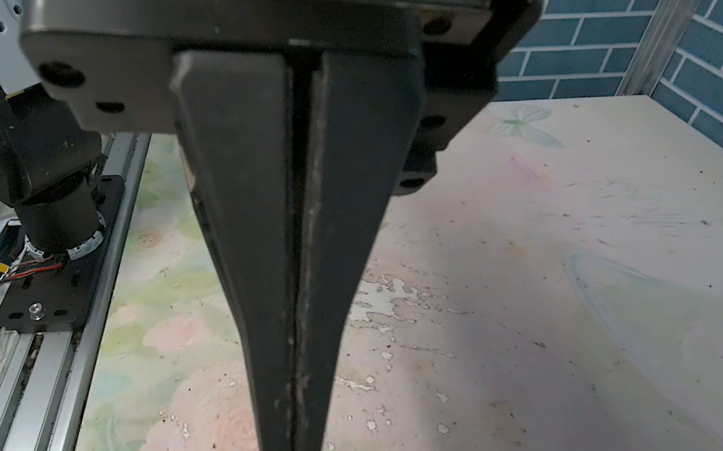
Could you estimate how far the point at column 527, row 331 is from the camera, in metres? A rough figure will do. I'd say 0.39 meters.
Camera distance of the point at column 18, row 118, in metres? A rough figure will do. That's 0.29 meters.
What distance separates the point at column 18, row 118 from the point at column 693, row 179, in metres? A rough figure will do. They're about 0.68 meters apart.
camera to the point at column 127, row 102 distance pls
Measure in metres. A rough figure will do. Roughly 0.09 meters from the viewpoint.
Depth reading at the point at column 481, row 418, in metres? A rough figure will do. Its depth is about 0.33 meters.
I need to know which is nearer the camera, the point at column 693, row 179 or the point at column 66, row 59. The point at column 66, row 59 sits closer.
i need the depth for the point at column 710, row 333
Measure in metres. A rough figure will do. 0.42 meters, roughly.
